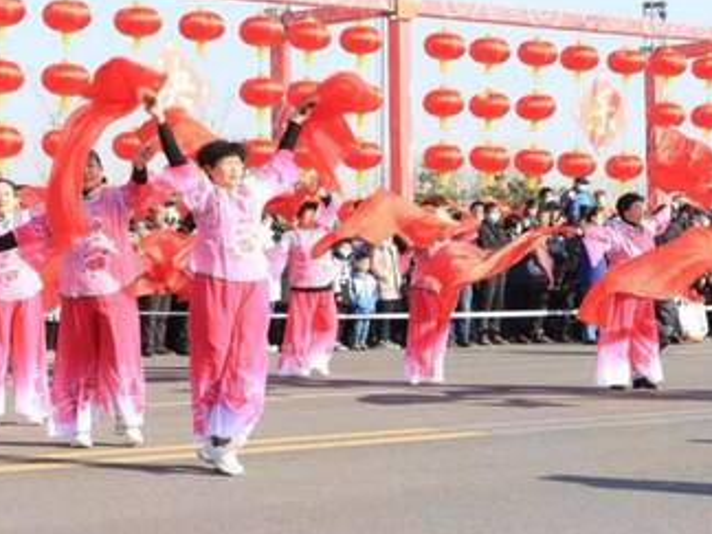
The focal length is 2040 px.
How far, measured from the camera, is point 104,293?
11984mm

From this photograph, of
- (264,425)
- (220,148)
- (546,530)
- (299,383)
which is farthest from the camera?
(299,383)

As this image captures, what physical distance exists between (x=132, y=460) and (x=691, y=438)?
3528 millimetres

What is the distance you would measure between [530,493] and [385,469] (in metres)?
1.16

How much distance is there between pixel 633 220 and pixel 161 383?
4.28 m

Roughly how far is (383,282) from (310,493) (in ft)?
47.2

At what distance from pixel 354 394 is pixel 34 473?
595 centimetres

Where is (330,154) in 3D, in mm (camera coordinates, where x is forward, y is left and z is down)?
(13131, 161, -718)

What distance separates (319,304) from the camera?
1915cm

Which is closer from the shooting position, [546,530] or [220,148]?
[546,530]

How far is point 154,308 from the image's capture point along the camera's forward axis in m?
22.1

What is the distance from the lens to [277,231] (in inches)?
821

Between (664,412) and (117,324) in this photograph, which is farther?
(664,412)

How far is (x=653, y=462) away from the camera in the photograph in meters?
11.2

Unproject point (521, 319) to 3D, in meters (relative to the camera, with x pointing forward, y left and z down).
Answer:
(25.42, -2.07, 0.66)

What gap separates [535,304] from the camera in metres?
25.4

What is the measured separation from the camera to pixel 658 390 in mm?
16517

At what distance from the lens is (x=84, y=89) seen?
38.2 feet

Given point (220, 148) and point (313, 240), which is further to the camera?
point (313, 240)

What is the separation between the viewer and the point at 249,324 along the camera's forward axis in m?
10.9

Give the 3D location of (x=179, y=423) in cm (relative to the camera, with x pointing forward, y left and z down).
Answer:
(1357, 117, 103)

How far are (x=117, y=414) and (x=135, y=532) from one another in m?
3.38

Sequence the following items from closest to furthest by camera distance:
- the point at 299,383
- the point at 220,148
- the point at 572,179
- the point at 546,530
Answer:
the point at 546,530
the point at 220,148
the point at 299,383
the point at 572,179
